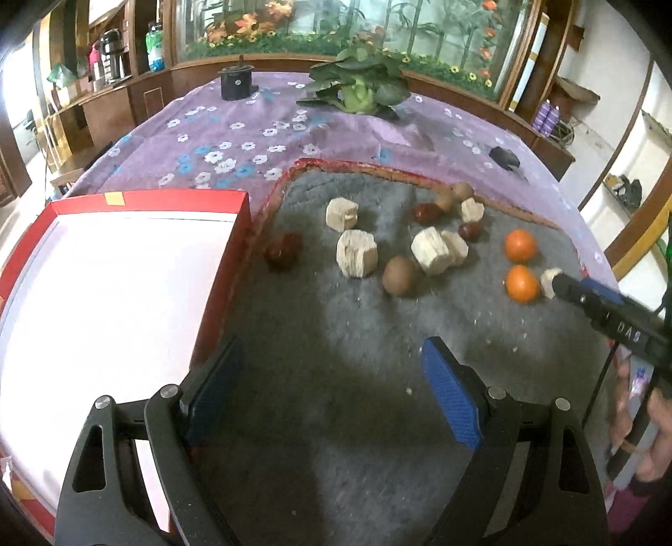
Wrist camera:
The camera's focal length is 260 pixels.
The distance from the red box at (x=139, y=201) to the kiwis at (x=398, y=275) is 21.0 centimetres.
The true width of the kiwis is 2.1 centimetres.
